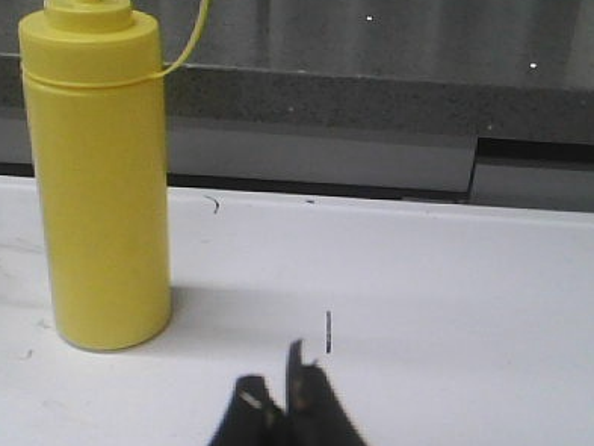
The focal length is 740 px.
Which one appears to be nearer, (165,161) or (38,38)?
(38,38)

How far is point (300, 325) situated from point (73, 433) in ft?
0.451

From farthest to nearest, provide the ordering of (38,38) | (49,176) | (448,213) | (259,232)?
(448,213) > (259,232) > (49,176) > (38,38)

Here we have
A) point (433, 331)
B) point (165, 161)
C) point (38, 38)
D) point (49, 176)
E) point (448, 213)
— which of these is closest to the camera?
point (38, 38)

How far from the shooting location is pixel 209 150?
0.548 metres

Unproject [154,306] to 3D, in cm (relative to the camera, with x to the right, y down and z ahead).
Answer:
(-7.4, 4.4, 38.7)

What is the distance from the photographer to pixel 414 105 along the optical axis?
1.670 feet

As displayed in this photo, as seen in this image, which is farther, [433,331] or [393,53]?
[393,53]

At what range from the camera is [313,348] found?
39.9 cm

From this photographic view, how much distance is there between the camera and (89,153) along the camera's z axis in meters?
0.327

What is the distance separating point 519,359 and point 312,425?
0.335 metres

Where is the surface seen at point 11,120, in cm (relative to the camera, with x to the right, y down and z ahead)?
(-20.8, -7.5, 53.8)

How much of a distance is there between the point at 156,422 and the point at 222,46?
0.302 metres

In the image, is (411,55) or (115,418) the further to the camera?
(411,55)

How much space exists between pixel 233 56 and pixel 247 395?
44.5 centimetres

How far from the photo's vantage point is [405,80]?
1.646 ft

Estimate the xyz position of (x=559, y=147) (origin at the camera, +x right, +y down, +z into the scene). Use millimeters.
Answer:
(188, -54, 543)

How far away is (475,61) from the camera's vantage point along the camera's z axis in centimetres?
54.7

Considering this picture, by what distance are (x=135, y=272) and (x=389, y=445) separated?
14.7cm

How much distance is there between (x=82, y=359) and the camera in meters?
0.379

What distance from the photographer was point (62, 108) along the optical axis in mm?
317

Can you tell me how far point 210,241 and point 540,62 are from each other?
27.4 centimetres

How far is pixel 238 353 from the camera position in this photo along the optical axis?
1.286ft
